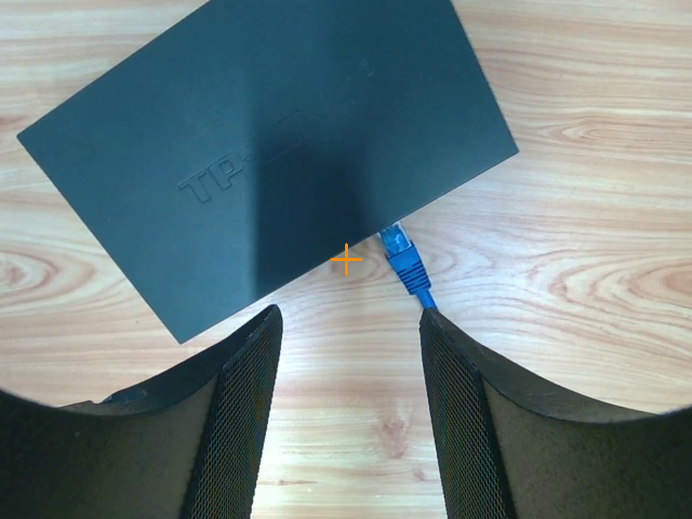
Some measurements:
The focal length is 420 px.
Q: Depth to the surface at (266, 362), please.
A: About 123 millimeters.
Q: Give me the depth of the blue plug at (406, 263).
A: About 179 millimeters.
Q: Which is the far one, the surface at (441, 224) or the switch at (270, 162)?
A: The surface at (441, 224).
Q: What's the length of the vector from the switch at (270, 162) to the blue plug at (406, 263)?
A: About 69 millimeters.
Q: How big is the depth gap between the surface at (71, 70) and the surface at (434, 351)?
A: About 41 millimeters.
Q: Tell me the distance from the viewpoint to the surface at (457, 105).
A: About 151 millimeters.
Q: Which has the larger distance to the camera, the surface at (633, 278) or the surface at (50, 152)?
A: The surface at (633, 278).
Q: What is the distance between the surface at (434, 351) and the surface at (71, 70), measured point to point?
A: About 178 millimeters.
